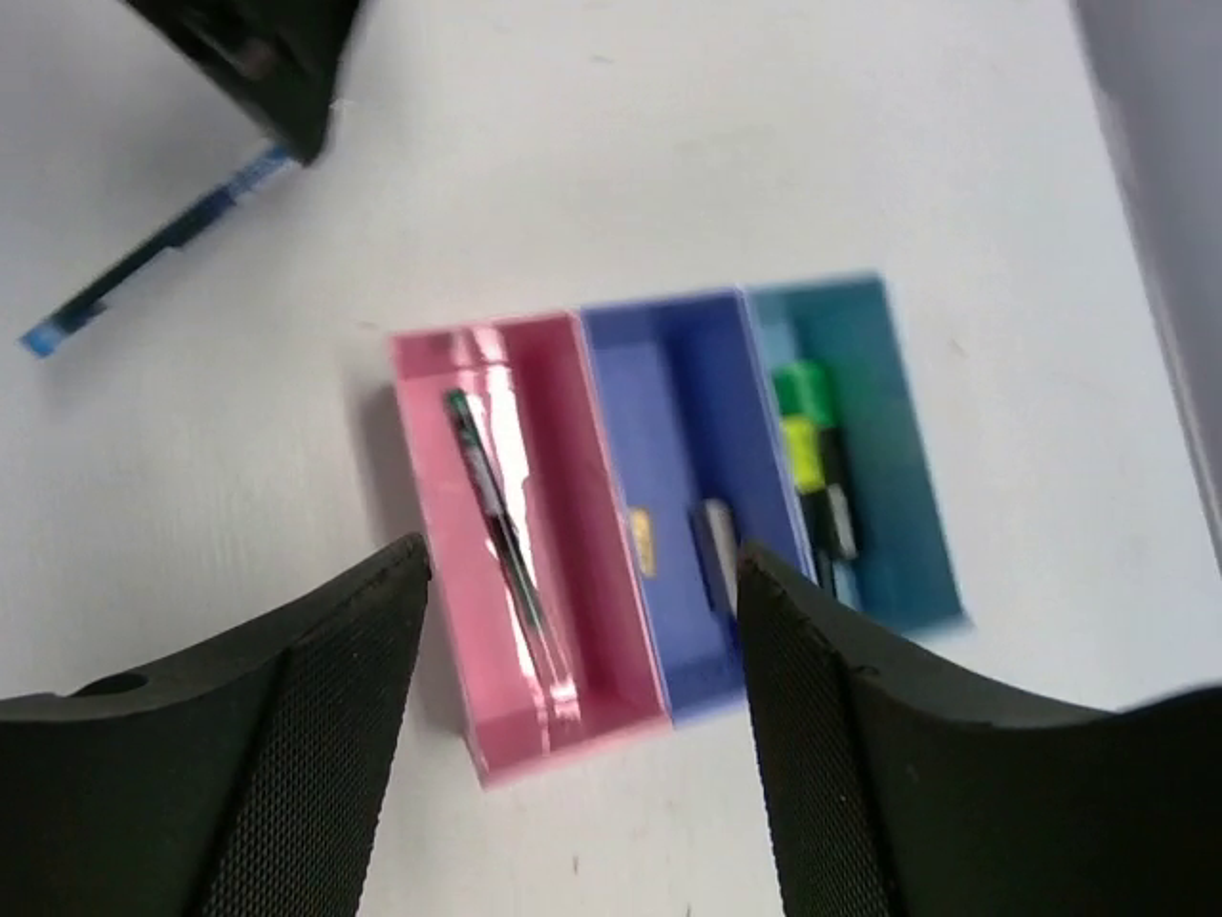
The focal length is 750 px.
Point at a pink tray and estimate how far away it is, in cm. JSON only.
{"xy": [520, 371], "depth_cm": 35.5}
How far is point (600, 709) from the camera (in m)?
0.313
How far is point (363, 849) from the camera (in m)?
0.112
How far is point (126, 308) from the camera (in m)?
0.315
